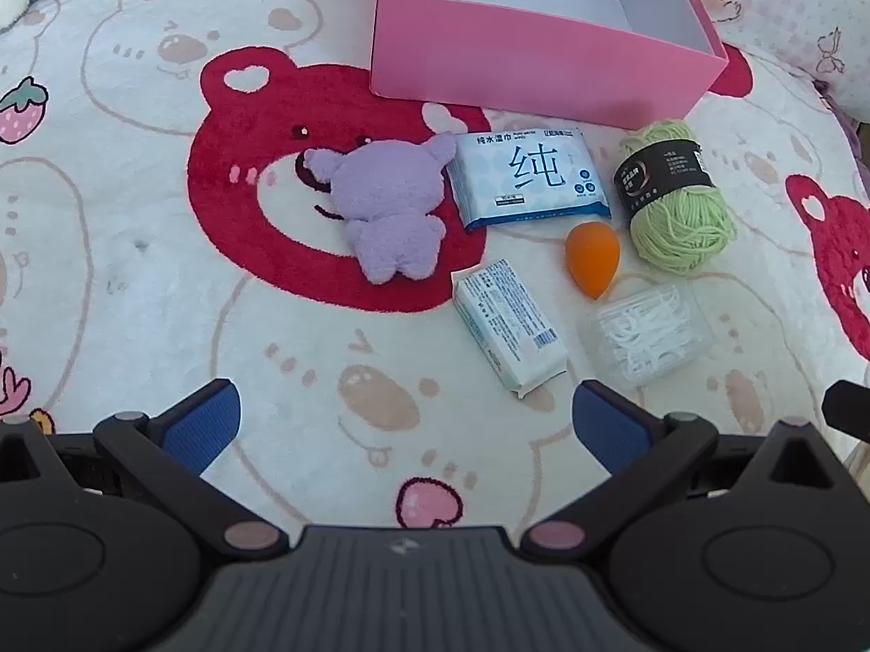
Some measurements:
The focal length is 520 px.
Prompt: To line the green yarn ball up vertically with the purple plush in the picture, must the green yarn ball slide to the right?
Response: no

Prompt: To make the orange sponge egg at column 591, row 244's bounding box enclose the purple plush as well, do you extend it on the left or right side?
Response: left

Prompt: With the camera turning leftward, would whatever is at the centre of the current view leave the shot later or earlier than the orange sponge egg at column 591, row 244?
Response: later

